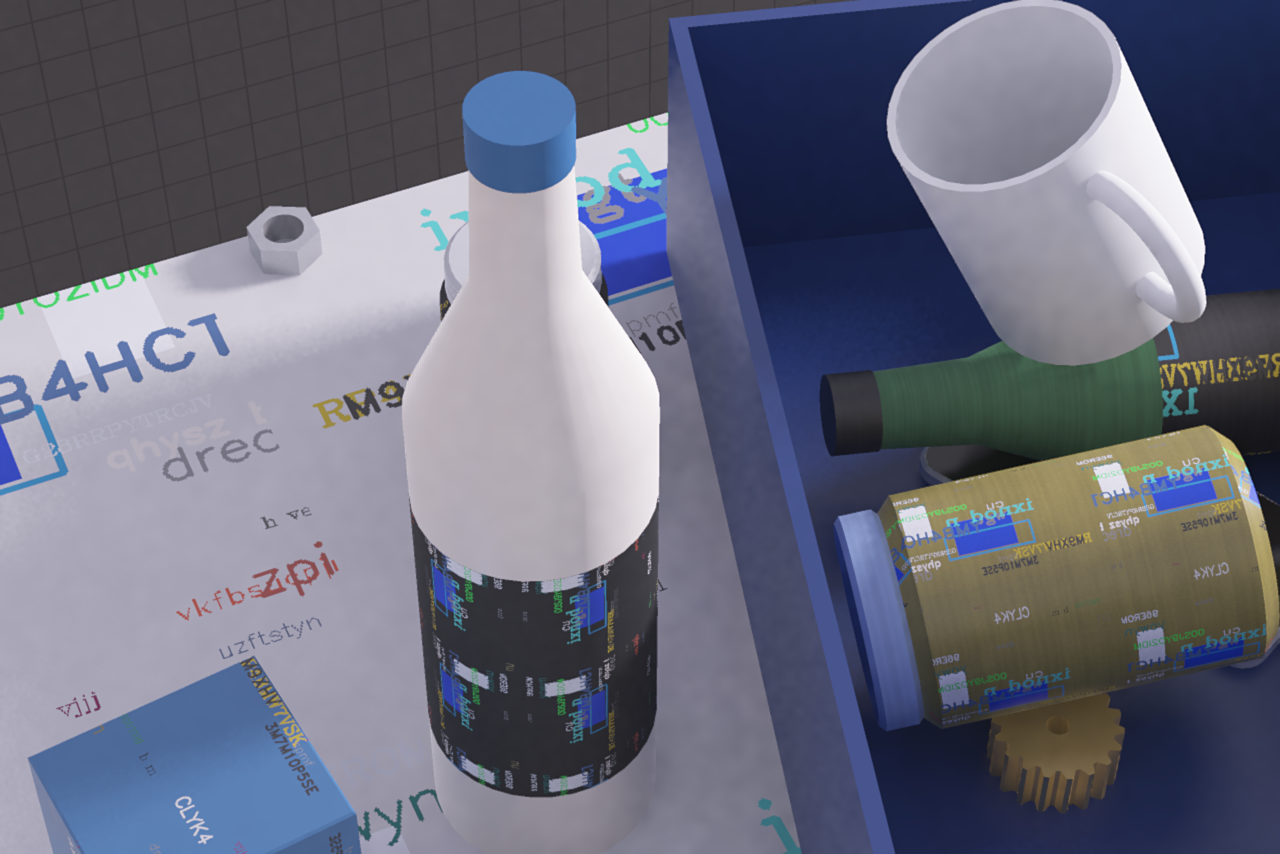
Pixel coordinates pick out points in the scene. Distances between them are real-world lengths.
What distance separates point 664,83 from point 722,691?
0.531m

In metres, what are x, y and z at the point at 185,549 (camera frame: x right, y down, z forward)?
(-0.167, 0.045, 1.035)

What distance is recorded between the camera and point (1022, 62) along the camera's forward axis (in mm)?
991

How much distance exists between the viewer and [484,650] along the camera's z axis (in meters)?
0.861

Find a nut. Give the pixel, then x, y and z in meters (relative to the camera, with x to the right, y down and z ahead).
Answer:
(281, 229), at (-0.145, -0.080, 1.143)

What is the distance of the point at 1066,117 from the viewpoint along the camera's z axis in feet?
3.321

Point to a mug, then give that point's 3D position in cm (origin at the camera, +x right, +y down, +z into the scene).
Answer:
(1066, 214), at (14.2, -7.1, 93.7)

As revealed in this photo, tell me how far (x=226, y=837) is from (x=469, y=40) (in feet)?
2.147

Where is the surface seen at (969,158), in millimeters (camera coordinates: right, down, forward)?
(118, -96, 1012)

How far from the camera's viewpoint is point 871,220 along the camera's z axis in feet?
3.738

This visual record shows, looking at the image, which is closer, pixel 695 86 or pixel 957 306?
pixel 695 86

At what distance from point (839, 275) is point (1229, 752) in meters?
0.265

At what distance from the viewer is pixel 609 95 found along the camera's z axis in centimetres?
143.8

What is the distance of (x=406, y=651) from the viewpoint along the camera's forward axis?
1.003 m

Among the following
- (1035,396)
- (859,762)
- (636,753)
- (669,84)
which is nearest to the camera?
(859,762)

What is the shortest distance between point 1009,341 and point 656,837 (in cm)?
22.1

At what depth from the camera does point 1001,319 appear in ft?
3.278

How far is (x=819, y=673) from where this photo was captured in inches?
34.06

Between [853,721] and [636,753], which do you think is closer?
[853,721]
